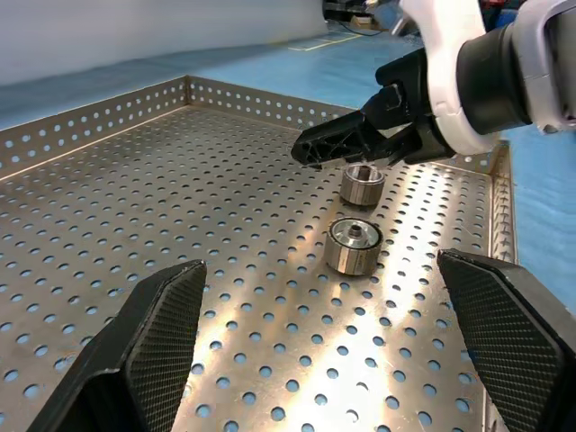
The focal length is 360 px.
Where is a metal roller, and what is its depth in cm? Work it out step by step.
Location: (353, 238)
Edges: (345, 274), (359, 220)
Apparent size = sqrt((359 - 345)**2 + (274 - 220)**2) = 56 px
Physical size ~ 4.3 cm
Distance from the camera = focal length * physical size / apparent size = 360 * 4.3 / 56 = 27.6 cm
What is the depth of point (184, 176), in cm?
37.0
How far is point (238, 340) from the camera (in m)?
0.216
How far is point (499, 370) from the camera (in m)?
0.075
